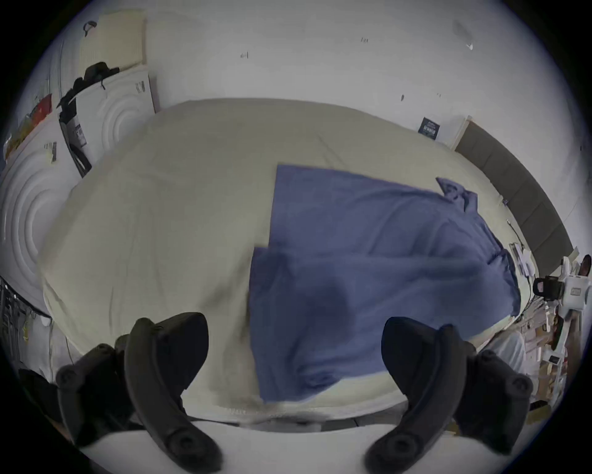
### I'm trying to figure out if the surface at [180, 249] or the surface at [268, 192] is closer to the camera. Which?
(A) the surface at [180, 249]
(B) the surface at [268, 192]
(A)

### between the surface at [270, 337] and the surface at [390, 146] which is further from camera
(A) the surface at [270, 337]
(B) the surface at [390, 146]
(B)

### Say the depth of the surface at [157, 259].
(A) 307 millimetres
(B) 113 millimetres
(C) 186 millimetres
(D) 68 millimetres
(C)

